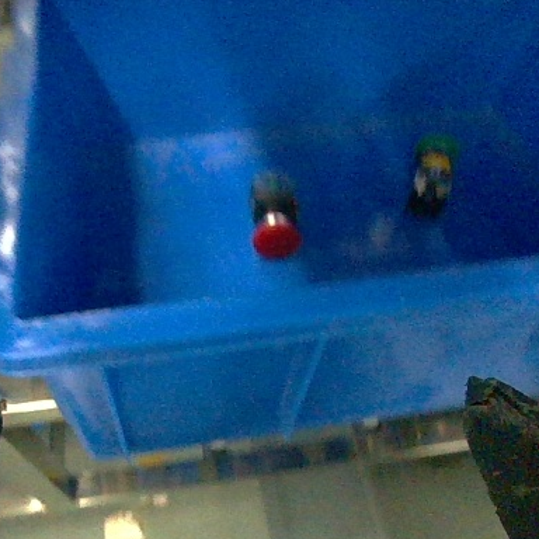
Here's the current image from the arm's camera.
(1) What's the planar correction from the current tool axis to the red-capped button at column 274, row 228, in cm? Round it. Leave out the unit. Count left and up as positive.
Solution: (-6, -13)
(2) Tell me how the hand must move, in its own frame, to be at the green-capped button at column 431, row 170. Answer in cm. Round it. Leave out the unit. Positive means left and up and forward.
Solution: (-20, -10, 39)
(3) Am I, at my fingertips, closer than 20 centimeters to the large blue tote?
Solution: yes
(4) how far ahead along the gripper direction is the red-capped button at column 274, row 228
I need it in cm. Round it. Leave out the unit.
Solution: 33
